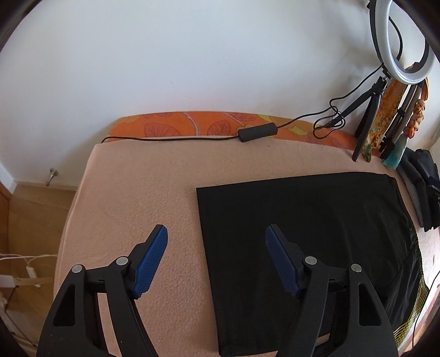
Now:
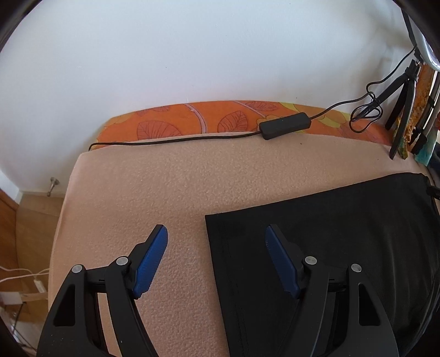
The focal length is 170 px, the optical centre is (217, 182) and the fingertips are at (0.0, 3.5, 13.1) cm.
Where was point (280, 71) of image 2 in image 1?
[259, 90]
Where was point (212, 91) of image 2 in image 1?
[205, 103]
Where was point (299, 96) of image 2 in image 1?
[274, 109]
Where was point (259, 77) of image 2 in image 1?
[242, 94]
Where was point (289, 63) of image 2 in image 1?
[267, 83]
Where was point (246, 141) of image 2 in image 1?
[227, 142]
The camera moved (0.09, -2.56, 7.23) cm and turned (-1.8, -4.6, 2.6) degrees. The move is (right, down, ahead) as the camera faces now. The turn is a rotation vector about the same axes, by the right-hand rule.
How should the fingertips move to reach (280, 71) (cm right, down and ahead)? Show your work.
Same point in image 1: (259, 90)
Lens distortion: too large to triangulate
Depth ≈ 20.1 cm
Right of the camera ≈ 9.6 cm
Down from the camera ≈ -16.6 cm
Offset = (right, down, depth) - fingertips = (9.6, -16.6, 20.1) - (0.0, 3.5, 13.1) = (9.6, -20.1, 7.0) cm
Between the fingers? no
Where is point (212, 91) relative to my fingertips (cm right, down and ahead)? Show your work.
Same point in image 1: (205, 103)
Lens distortion: too large to triangulate
Depth ≈ 23.9 cm
Right of the camera ≈ -0.6 cm
Down from the camera ≈ -14.2 cm
Offset = (right, down, depth) - fingertips = (-0.6, -14.2, 23.9) - (0.0, 3.5, 13.1) = (-0.6, -17.7, 10.8) cm
Between the fingers? no
